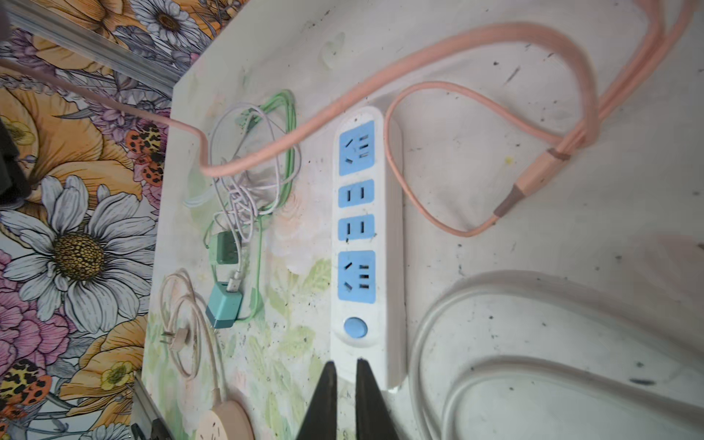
> Tell me the x, y and z of the teal plug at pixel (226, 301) as seen from the camera, in metres, with x right, y down, z forward.
[-0.151, 0.081, 0.312]
> Write the position of the white power strip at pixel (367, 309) relative to the camera as x, y, z, in metres, using the axes x right, y down, z forward.
[0.016, 0.050, 0.171]
